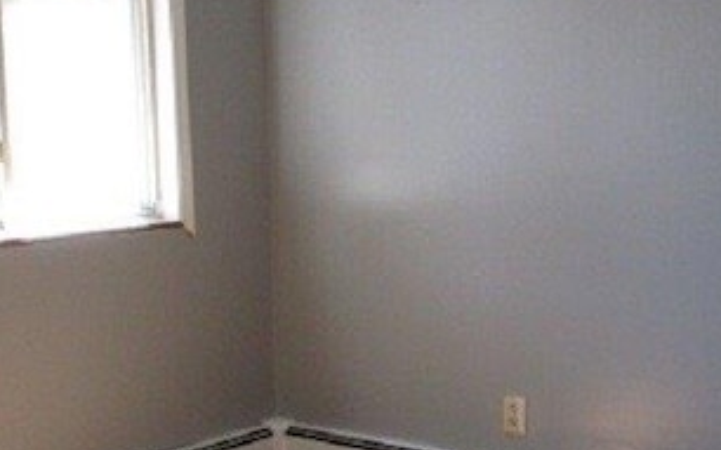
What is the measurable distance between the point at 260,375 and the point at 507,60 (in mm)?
1512

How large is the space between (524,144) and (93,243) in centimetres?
136

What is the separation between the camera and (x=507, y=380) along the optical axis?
135 inches

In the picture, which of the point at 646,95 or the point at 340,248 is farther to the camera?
the point at 340,248

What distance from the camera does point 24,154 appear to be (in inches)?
131

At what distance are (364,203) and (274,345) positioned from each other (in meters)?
0.68

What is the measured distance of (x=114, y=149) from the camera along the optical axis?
3.59 m

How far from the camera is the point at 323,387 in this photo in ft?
12.9

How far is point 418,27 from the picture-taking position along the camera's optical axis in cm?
352

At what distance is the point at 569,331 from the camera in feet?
10.8

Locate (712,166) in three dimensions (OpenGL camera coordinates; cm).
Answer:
(100, 17, -296)

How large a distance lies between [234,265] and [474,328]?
3.00 ft

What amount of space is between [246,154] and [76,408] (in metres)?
1.05

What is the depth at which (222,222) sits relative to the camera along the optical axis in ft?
12.5

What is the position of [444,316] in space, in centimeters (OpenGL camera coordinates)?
(28, -31, -357)

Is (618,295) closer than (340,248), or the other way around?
(618,295)

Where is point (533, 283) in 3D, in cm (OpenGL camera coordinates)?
(55, -19, -335)

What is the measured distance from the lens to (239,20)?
381cm

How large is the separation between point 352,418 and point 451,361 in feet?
1.62

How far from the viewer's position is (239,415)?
394 centimetres
